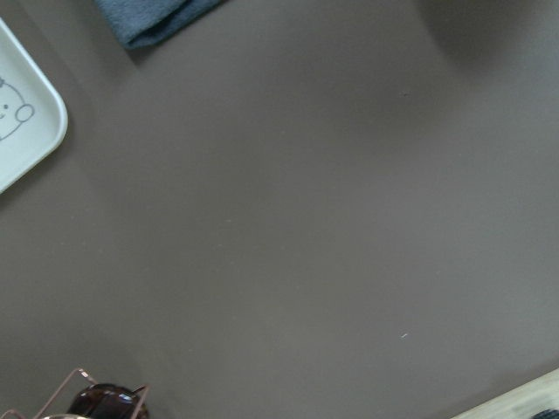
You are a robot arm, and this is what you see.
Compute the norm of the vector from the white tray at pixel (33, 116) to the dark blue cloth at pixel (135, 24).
11.8 centimeters

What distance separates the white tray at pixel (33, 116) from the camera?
33.8 centimeters

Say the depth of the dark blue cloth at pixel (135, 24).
31.2 centimeters

